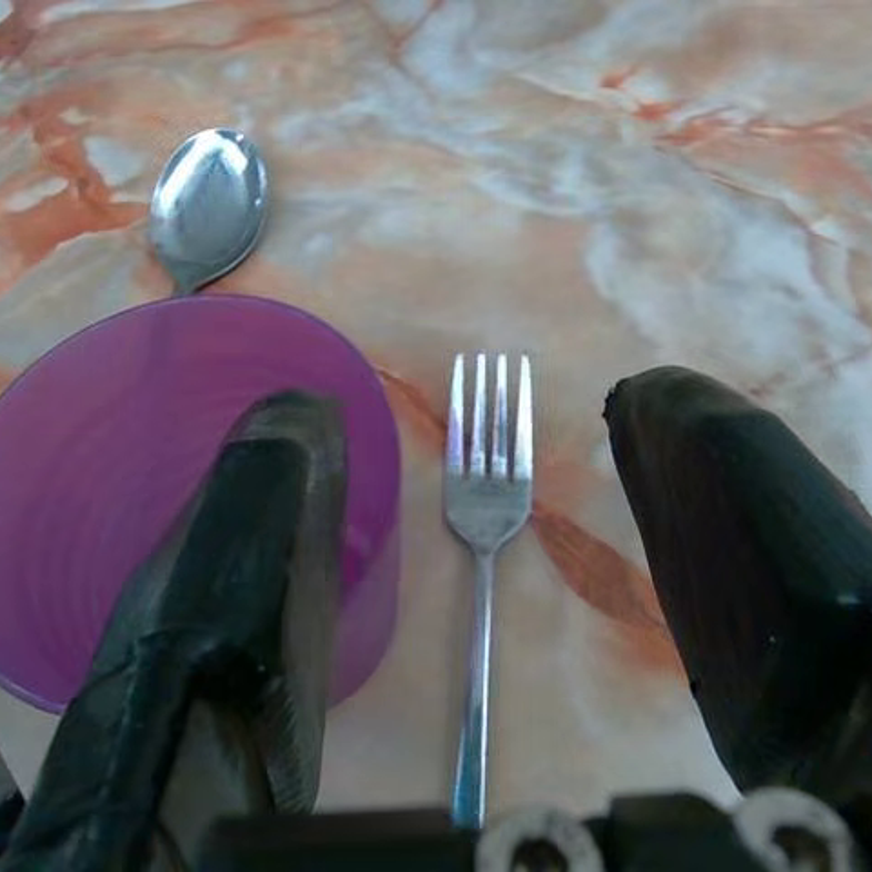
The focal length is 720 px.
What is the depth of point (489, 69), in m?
0.29
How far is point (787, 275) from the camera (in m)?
0.22
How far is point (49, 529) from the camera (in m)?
0.13
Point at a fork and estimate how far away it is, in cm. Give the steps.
Position in the image: (482, 529)
Endpoints: (488, 353), (488, 745)
Apparent size = 745 - 353 = 392 px
Real size ≈ 10.8 cm
Distance = focal length · real size / apparent size = 720 · 10.8 / 392 = 19.8 cm
